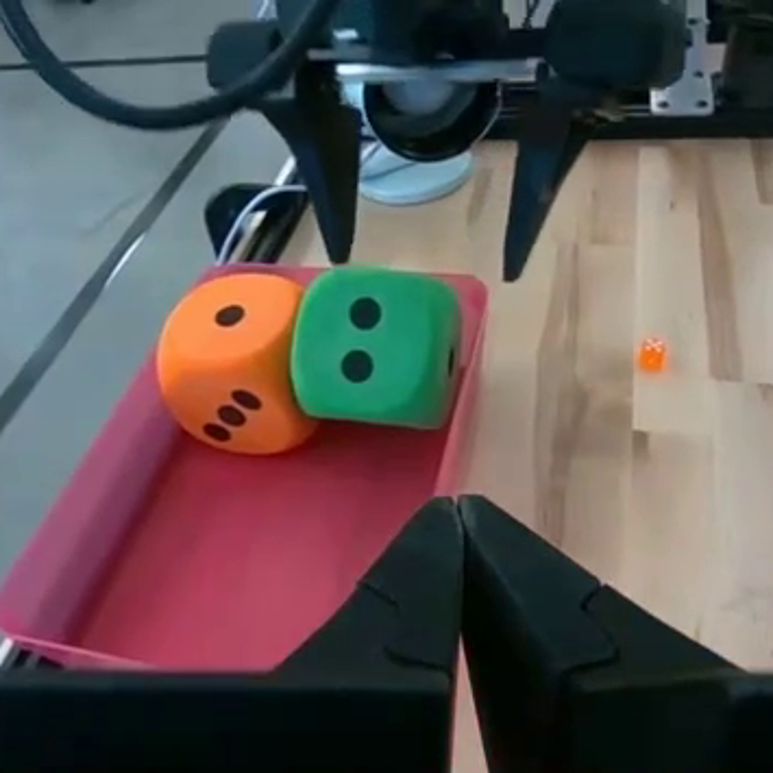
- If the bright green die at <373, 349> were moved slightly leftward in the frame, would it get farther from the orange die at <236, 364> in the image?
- No.
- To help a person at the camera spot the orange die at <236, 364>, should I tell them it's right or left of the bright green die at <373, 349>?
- Left.
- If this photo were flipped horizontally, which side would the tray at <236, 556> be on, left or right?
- Right.
